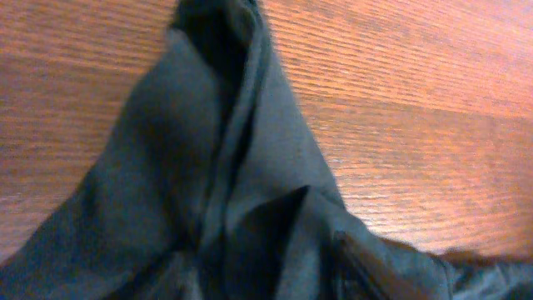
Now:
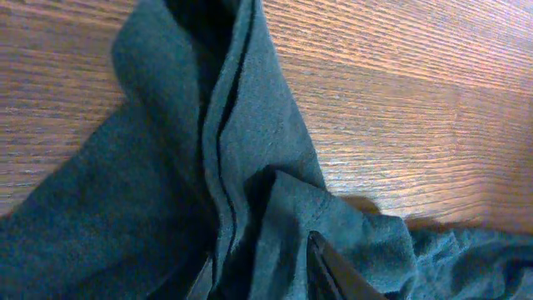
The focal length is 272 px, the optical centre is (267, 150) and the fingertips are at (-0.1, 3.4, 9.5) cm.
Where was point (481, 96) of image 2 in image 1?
[517, 126]
